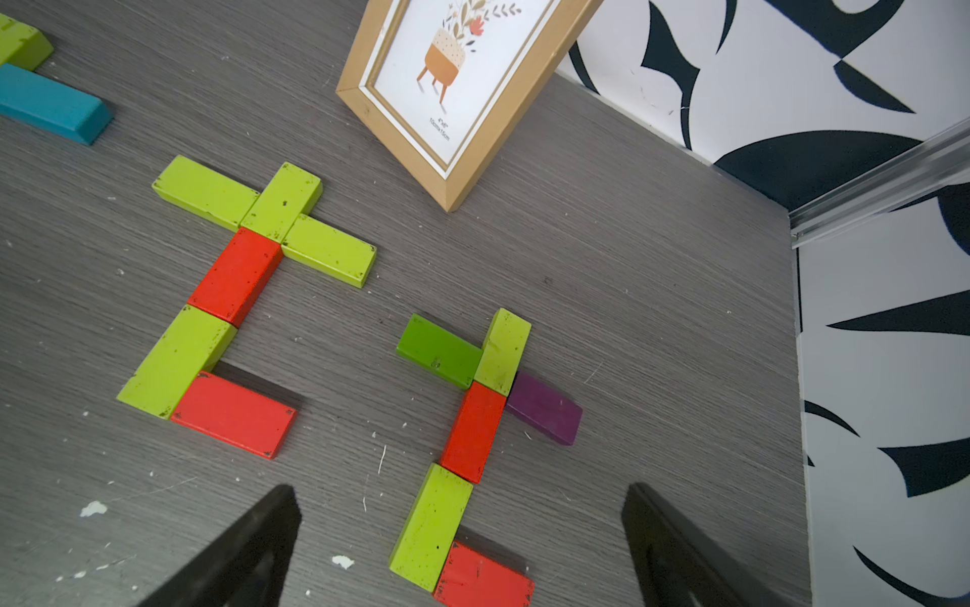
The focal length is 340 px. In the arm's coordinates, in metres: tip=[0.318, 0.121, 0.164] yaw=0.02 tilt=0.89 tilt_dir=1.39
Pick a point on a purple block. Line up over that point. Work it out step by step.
Purple block: pixel (537, 403)
Where the gripper would land: (416, 477)
Offset right in the image ≈ 0.086 m
Offset up in the image ≈ 0.046 m
Image right, in the arm's axes = (cos(yaw), sin(yaw)) = (cos(0.02), sin(0.02)) = (1.000, 0.020)
Image up, in the arm's axes = (-sin(yaw), cos(yaw)) = (-0.020, 1.000)
Move = offset right × image right + offset up × image up = 0.086 × (1.000, 0.020) + 0.046 × (-0.020, 1.000) = (0.085, 0.048) m
Target = tip + move = (0.318, 0.121) + (0.085, 0.048) = (0.403, 0.169) m
Length of the move = √(0.085² + 0.048²) = 0.098 m
Lined up before moving (within 0.02 m)? 0.098 ≥ 0.02, so no
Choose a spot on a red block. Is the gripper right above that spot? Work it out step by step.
Red block: pixel (220, 409)
Where the gripper would land: (416, 477)
Offset right in the image ≈ -0.119 m
Offset up in the image ≈ 0.034 m
Image right, in the arm's axes = (cos(yaw), sin(yaw)) = (cos(0.02), sin(0.02)) = (1.000, 0.020)
Image up, in the arm's axes = (-sin(yaw), cos(yaw)) = (-0.020, 1.000)
Move = offset right × image right + offset up × image up = -0.119 × (1.000, 0.020) + 0.034 × (-0.020, 1.000) = (-0.120, 0.032) m
Target = tip + move = (0.318, 0.121) + (-0.120, 0.032) = (0.198, 0.153) m
Length of the move = √((-0.120)² + 0.032²) = 0.124 m
Lined up (within 0.02 m)? 0.124 ≥ 0.02, so no
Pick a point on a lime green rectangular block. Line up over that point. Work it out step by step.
Lime green rectangular block: pixel (197, 188)
Where the gripper would land: (416, 477)
Offset right in the image ≈ -0.168 m
Offset up in the image ≈ 0.173 m
Image right, in the arm's axes = (cos(yaw), sin(yaw)) = (cos(0.02), sin(0.02)) = (1.000, 0.020)
Image up, in the arm's axes = (-sin(yaw), cos(yaw)) = (-0.020, 1.000)
Move = offset right × image right + offset up × image up = -0.168 × (1.000, 0.020) + 0.173 × (-0.020, 1.000) = (-0.171, 0.170) m
Target = tip + move = (0.318, 0.121) + (-0.171, 0.170) = (0.147, 0.291) m
Length of the move = √((-0.171)² + 0.170²) = 0.241 m
Lined up before moving (within 0.02 m)? 0.241 ≥ 0.02, so no
